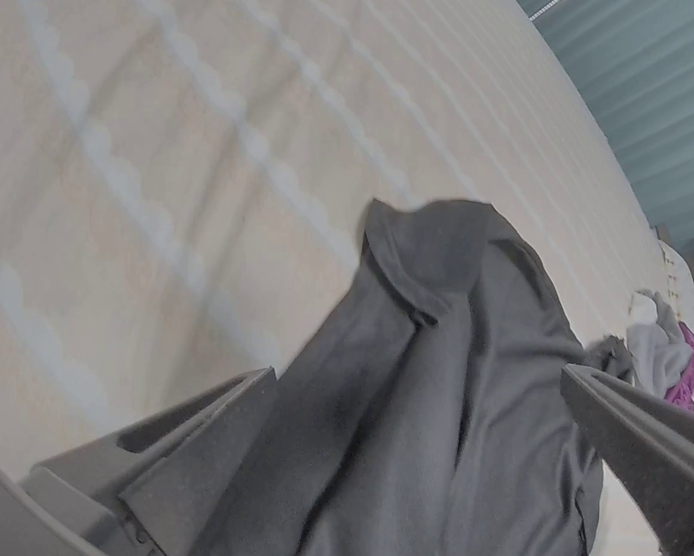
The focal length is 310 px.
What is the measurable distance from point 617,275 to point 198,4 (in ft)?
2.466

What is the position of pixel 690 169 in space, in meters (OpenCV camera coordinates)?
(1.624, -0.461, 0.840)

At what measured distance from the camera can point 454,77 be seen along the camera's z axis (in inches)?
12.31

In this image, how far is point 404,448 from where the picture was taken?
0.160 meters

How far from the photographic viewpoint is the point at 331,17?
0.230 metres

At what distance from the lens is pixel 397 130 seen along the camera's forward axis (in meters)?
0.241

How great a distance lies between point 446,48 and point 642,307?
24.12 inches

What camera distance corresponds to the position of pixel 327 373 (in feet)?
0.537

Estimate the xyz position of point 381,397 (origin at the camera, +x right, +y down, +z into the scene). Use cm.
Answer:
(1.7, 6.8, 17.5)

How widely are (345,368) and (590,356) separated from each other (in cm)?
33.6

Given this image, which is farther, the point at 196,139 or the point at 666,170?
the point at 666,170

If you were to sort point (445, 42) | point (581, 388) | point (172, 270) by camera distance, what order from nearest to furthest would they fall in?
point (581, 388) < point (172, 270) < point (445, 42)

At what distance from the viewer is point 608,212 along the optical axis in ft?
1.795

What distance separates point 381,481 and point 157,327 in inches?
5.18

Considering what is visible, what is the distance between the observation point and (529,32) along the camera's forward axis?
0.647 meters

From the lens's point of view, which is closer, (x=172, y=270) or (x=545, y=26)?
(x=172, y=270)

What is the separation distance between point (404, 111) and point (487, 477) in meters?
0.315

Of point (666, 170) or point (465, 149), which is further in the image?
point (666, 170)

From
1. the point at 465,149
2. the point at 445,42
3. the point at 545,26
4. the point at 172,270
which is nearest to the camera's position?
the point at 172,270

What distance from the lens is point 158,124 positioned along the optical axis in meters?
0.150

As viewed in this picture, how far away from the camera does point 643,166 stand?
3.288 feet

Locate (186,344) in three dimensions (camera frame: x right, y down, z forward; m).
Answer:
(-0.076, 0.032, 0.144)

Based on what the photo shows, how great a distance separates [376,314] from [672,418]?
15.1 centimetres
